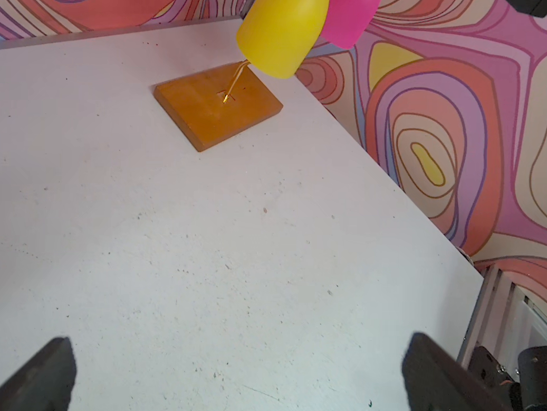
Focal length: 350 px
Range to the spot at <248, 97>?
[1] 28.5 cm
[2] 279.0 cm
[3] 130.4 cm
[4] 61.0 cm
4
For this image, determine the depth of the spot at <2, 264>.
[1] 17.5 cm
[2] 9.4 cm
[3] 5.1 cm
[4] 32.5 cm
4
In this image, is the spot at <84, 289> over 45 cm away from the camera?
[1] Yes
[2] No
2
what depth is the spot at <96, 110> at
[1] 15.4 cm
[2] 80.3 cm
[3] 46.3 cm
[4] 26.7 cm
3
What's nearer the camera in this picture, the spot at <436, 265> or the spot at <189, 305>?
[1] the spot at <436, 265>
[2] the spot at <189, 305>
2
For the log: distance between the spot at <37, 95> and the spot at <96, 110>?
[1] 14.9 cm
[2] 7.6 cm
2
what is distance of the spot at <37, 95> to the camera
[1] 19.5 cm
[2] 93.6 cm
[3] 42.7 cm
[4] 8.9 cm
3
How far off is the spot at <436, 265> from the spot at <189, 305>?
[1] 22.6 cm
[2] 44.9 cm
2
